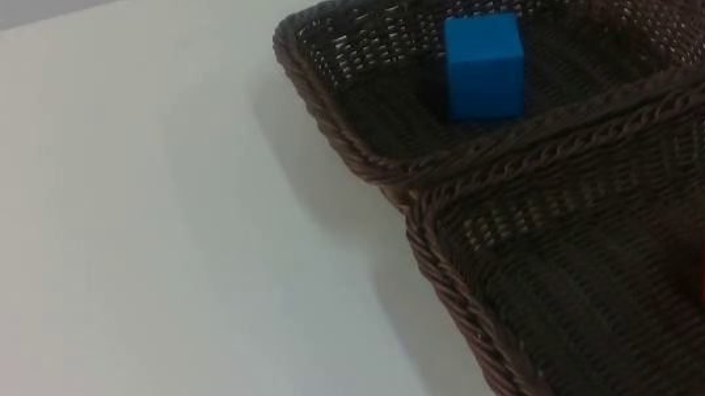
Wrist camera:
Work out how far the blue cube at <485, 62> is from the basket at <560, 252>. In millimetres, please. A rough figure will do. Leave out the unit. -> 136
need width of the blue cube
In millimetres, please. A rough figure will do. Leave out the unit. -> 50
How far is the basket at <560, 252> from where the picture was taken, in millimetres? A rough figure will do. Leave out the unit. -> 491
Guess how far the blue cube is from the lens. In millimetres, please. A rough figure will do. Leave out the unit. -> 527
